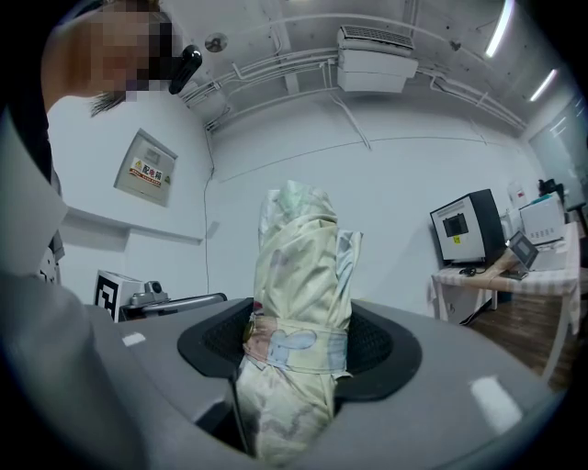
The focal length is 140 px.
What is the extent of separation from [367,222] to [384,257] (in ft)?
1.04

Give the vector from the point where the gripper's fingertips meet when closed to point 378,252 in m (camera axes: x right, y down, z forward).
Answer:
(0.676, 0.115, 0.908)

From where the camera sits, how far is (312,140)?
1.30m

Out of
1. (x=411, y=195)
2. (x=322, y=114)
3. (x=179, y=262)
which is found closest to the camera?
(x=179, y=262)

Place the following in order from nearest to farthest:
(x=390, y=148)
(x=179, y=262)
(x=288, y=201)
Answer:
(x=288, y=201)
(x=179, y=262)
(x=390, y=148)

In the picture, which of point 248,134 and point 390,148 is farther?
point 248,134

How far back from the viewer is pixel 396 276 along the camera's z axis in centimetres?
95.2

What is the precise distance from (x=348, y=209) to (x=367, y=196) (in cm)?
21.1

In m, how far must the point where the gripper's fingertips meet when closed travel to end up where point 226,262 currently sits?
1.31

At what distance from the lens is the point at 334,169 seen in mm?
1209

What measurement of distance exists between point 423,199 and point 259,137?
1.86 m

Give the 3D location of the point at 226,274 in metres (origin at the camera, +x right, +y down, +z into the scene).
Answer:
(-0.652, 0.403, 1.192)

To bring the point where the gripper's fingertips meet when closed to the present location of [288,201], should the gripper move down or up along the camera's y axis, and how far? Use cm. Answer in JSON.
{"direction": "up", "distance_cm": 7.6}

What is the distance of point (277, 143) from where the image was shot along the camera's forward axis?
136.1 cm

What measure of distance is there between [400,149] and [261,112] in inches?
69.35

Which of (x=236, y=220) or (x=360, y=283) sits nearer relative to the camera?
(x=360, y=283)

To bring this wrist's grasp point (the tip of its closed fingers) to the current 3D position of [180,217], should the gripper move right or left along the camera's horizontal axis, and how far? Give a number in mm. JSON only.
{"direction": "left", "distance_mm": 959}

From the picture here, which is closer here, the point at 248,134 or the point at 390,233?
the point at 390,233

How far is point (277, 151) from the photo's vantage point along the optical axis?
1342mm

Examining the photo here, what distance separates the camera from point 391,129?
1.19 m

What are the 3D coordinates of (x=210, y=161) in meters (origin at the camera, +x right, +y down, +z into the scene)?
(-1.043, -0.872, 1.436)

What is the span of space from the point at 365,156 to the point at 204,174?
1.70 m

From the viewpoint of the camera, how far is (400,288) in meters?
0.93

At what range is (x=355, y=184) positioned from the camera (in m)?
1.15

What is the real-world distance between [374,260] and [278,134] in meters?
1.61

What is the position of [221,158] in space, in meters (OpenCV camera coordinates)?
(-0.904, -0.902, 1.460)

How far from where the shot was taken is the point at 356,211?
110.5cm
